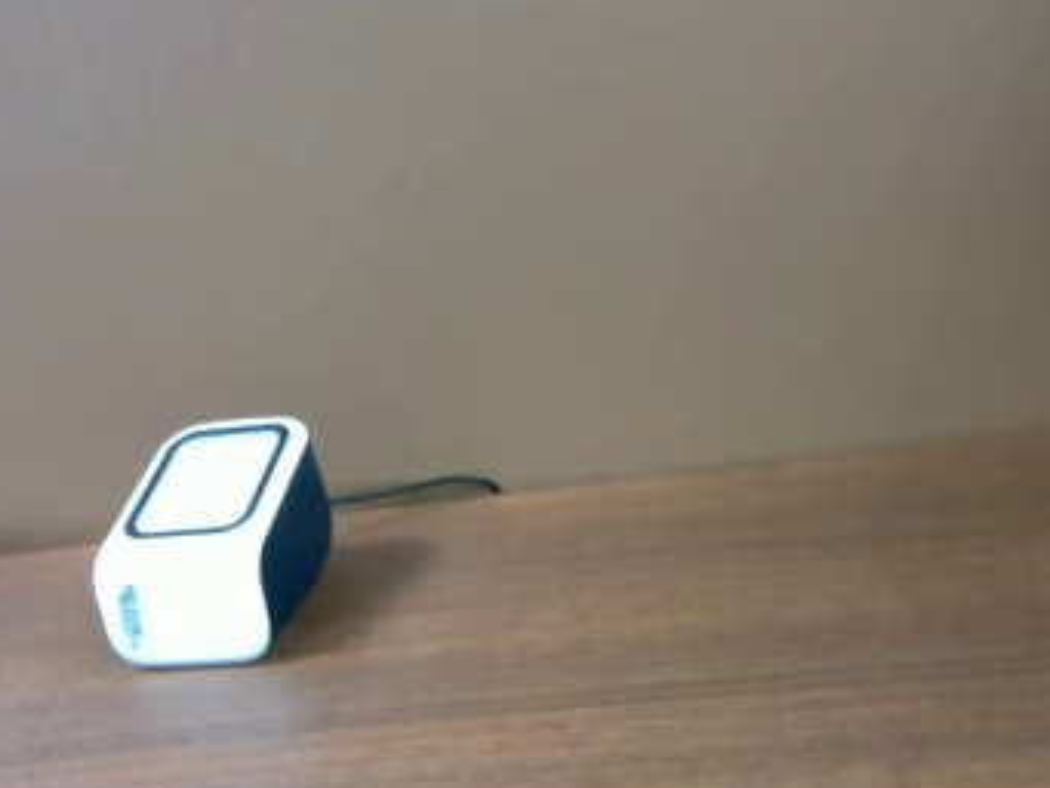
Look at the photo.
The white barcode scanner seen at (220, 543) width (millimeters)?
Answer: ~114mm
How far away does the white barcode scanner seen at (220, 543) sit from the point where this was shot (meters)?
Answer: ~0.482m
